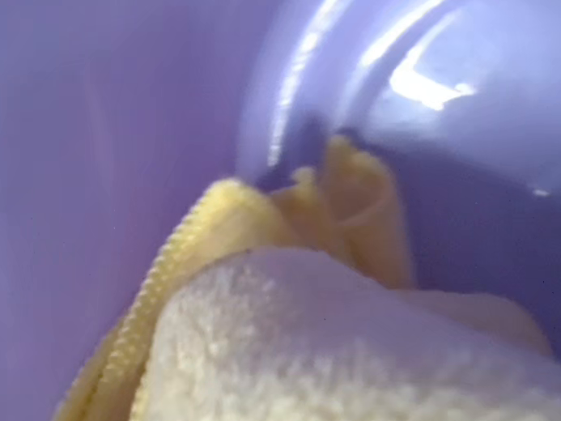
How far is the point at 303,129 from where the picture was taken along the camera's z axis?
14.6cm

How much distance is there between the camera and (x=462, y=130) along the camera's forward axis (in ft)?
0.47

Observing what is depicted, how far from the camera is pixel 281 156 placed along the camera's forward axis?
147 millimetres

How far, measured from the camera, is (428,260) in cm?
14.9

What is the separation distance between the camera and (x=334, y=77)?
143 millimetres

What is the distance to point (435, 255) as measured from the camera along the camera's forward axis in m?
0.15

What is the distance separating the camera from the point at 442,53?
0.14 metres

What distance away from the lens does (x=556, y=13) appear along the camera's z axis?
0.13 m

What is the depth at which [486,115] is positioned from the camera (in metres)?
0.14
